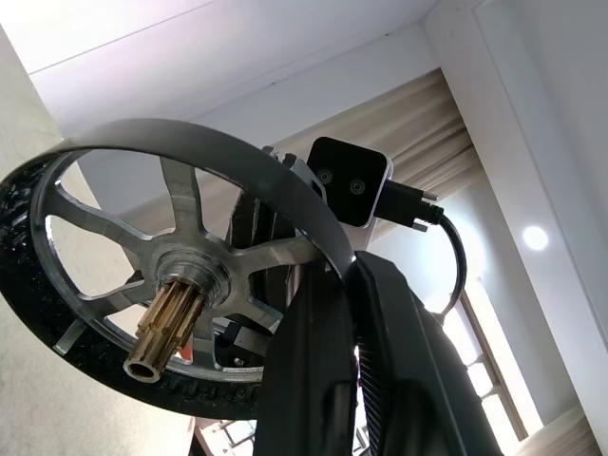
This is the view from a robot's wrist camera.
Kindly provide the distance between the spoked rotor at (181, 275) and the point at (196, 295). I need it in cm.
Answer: Approximately 0.7cm.
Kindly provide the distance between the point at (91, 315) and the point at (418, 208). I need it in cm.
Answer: Approximately 15.7cm.
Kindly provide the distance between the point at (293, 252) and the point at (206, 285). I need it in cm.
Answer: Approximately 2.7cm.
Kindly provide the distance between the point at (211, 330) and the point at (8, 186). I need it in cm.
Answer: Approximately 7.4cm.
